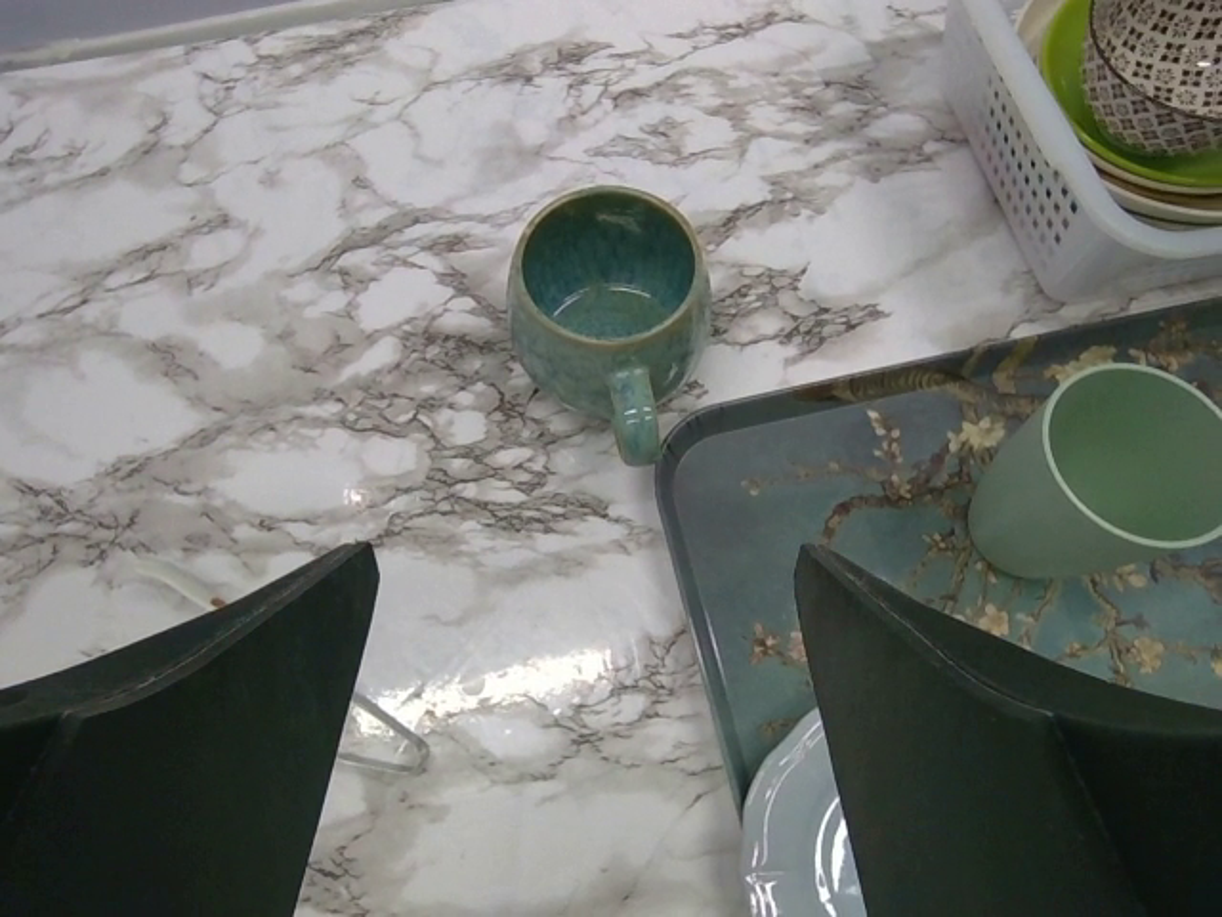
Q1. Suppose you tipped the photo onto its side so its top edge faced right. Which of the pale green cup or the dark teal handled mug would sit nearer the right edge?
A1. The dark teal handled mug.

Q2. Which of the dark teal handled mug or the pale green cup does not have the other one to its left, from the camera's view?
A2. The dark teal handled mug.

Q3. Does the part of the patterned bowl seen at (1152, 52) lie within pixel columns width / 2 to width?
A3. Yes.

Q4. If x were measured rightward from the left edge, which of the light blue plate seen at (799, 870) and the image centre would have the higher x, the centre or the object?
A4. The object.

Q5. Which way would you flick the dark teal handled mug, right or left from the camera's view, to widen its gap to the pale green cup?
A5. Left.

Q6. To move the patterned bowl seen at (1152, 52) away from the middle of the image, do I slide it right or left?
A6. Right.

